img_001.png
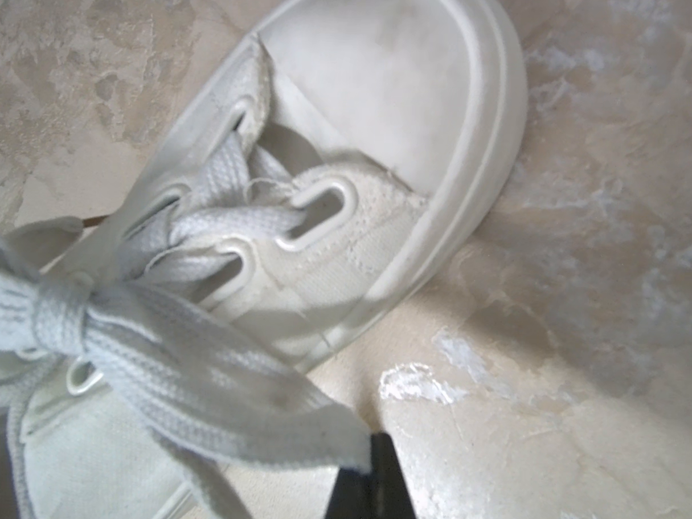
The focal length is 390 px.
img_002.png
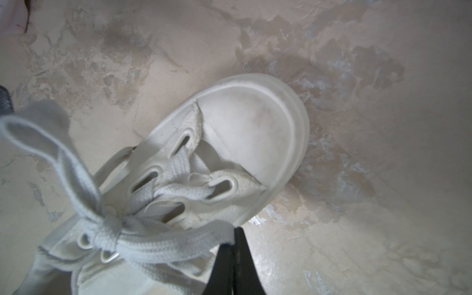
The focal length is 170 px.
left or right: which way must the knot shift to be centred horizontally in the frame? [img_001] Right
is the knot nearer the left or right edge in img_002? Left
